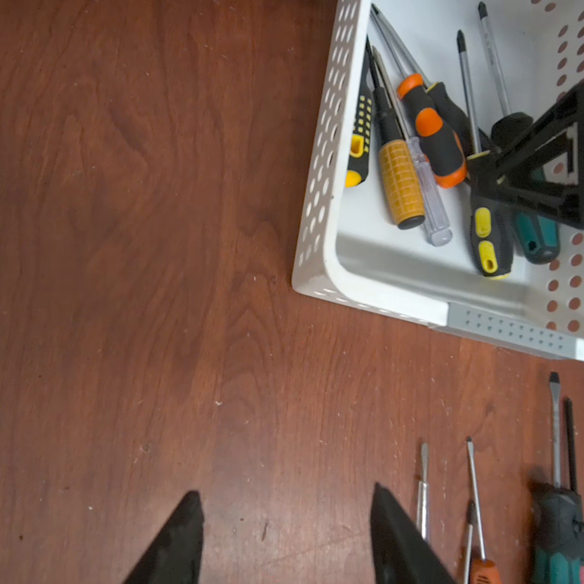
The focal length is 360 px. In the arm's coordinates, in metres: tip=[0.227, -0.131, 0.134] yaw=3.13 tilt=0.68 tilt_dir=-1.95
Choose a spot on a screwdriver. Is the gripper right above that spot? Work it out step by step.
Screwdriver: pixel (443, 149)
Going straight down, the gripper lands at: (226, 420)
Gap right in the image ≈ 0.146 m
Gap up in the image ≈ 0.172 m
Image right, in the arm's axes = (cos(yaw), sin(yaw)) = (cos(3.13), sin(3.13)) = (-1.000, 0.012)
Image up, in the arm's axes = (-sin(yaw), cos(yaw)) = (-0.012, -1.000)
Move = gap right × image right + gap up × image up = 0.146 × (-1.000, 0.012) + 0.172 × (-0.012, -1.000) = (-0.148, -0.170) m
New position = tip + move = (0.227, -0.131) + (-0.148, -0.170) = (0.079, -0.301) m
Length of the move = √((-0.148)² + (-0.170)²) = 0.225 m
Lined up (within 0.02 m)? 0.225 ≥ 0.02, so no
